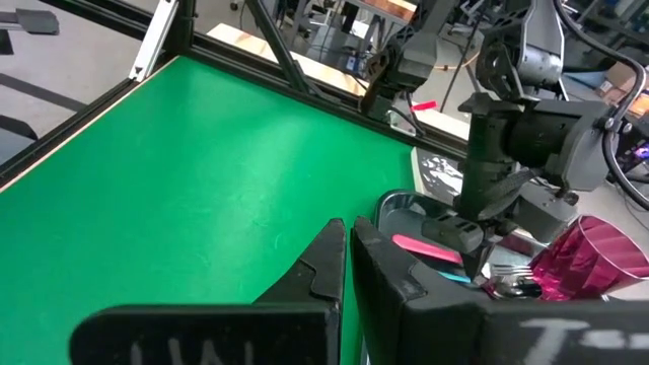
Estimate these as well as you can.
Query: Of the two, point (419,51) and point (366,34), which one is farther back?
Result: point (366,34)
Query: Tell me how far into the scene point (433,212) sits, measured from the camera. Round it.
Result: ~48 centimetres
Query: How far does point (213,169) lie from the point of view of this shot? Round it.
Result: ~42 centimetres
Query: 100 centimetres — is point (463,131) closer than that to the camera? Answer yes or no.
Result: yes
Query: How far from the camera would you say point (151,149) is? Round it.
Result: ~41 centimetres
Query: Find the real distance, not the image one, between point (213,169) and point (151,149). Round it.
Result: ~8 centimetres
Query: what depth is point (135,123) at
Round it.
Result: ~43 centimetres
